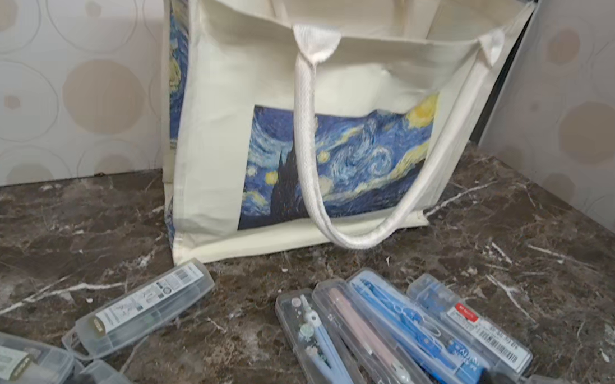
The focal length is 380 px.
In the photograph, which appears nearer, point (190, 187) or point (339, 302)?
point (190, 187)

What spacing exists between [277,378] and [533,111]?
0.73 meters

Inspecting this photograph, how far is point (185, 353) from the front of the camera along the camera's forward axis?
0.34 m

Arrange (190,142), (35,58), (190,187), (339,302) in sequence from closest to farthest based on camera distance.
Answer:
(190,142) → (190,187) → (339,302) → (35,58)

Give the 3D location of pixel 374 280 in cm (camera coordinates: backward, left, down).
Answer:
(-43.6, -7.5, 9.4)

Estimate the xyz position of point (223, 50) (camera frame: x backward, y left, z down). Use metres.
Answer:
(-0.276, 0.063, -0.099)

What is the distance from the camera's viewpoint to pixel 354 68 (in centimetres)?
32.4

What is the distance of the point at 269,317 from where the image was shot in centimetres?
39.1

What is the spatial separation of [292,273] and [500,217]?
363 mm

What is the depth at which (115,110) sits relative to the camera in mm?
533

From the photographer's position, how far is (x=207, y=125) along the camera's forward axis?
315 mm

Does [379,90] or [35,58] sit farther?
[35,58]

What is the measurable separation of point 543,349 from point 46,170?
2.189ft

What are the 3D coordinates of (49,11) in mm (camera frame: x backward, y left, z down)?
(-438, 318, -207)

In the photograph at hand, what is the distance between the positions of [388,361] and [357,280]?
9.6 centimetres

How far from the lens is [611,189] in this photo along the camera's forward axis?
688mm

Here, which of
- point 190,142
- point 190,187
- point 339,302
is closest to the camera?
point 190,142

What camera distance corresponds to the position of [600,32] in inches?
26.39

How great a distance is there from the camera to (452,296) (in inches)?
17.08

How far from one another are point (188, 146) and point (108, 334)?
0.17 m

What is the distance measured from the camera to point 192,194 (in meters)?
0.35

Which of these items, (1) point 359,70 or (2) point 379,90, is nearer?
(1) point 359,70

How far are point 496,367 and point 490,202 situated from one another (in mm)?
325
